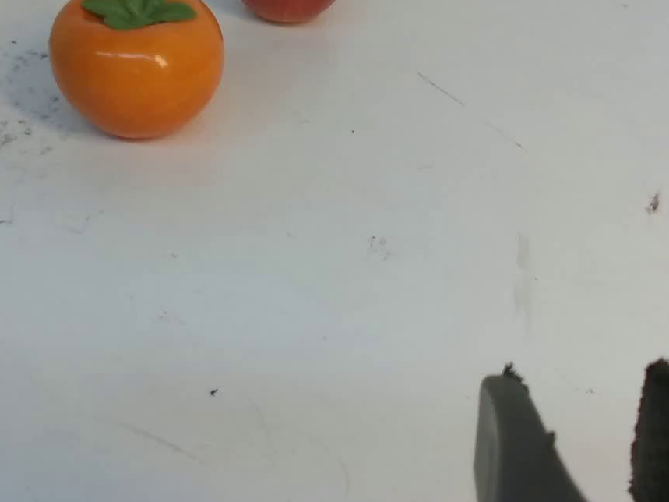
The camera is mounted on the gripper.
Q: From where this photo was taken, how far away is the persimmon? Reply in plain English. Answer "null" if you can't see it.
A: About 12.5 inches.
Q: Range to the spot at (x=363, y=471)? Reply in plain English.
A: Somewhere near 9.4 inches.
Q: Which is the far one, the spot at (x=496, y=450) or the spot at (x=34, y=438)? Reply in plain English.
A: Looks like the spot at (x=34, y=438).
